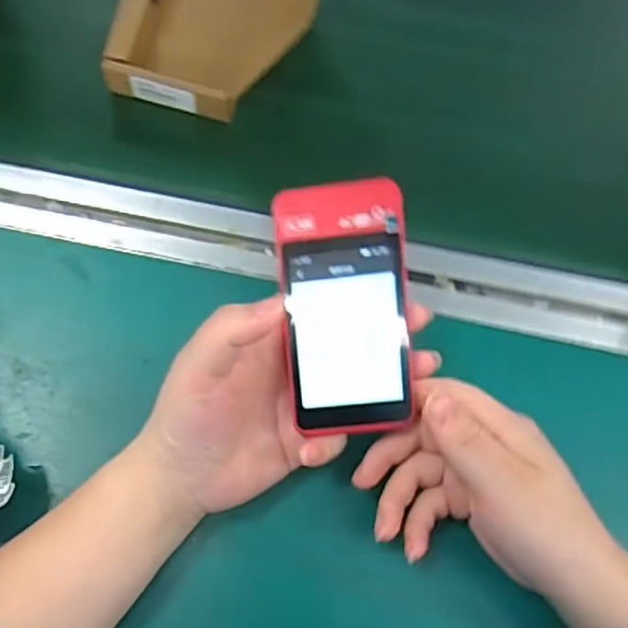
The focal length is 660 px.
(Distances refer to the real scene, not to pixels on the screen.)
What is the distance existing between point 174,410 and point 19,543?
0.108 m

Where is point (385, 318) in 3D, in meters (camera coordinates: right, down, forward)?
(0.034, 0.006, 0.342)

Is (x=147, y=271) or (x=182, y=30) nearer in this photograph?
(x=147, y=271)

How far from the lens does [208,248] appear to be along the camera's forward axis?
424 mm

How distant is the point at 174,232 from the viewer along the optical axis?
1.416 ft

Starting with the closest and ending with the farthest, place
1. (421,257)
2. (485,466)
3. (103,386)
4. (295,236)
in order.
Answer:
(485,466)
(295,236)
(103,386)
(421,257)

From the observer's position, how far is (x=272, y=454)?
1.149ft

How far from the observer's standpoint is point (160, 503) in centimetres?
31.8

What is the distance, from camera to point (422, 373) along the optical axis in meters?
0.348

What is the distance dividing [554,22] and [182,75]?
3.992 feet

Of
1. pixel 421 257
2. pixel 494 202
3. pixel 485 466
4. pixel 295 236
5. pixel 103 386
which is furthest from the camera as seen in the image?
pixel 494 202

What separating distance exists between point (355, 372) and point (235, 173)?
6.89 inches

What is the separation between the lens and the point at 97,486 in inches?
12.44

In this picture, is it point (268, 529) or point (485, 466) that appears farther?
point (268, 529)

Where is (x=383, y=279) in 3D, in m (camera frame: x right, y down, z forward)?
(0.032, -0.013, 0.344)

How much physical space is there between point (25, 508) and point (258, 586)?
0.475 ft

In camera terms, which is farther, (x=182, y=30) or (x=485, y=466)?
(x=182, y=30)

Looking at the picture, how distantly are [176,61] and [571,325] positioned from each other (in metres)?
0.304

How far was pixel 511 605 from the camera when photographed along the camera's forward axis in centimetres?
36.8

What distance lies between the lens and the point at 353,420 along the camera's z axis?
1.104ft

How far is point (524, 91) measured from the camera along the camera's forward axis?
21.25 inches

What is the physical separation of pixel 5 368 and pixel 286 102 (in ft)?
0.799

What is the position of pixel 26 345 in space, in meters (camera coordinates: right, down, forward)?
(-0.175, 0.020, 0.388)
